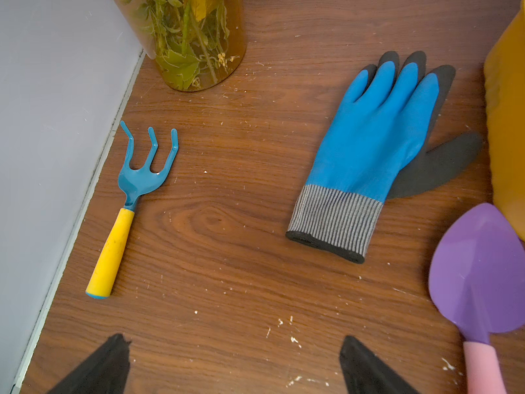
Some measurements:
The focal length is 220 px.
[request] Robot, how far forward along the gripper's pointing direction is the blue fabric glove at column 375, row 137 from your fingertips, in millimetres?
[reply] 185 mm
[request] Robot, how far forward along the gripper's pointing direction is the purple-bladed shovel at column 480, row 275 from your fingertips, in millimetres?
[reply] 87 mm
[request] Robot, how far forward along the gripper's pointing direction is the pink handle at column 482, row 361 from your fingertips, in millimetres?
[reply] 41 mm
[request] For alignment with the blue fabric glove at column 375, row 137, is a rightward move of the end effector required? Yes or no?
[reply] Yes
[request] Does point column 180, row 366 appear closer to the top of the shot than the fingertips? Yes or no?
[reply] No
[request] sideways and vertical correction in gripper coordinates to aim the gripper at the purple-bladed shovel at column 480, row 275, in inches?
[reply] Right 8.6 in and down 1.7 in
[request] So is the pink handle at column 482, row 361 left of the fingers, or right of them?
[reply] Right
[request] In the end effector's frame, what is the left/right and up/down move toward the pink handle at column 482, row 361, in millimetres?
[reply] Right 197 mm and down 85 mm
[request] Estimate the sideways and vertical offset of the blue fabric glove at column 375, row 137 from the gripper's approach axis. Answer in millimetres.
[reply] Right 157 mm and up 49 mm
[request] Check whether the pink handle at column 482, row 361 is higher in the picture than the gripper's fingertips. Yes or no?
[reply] No
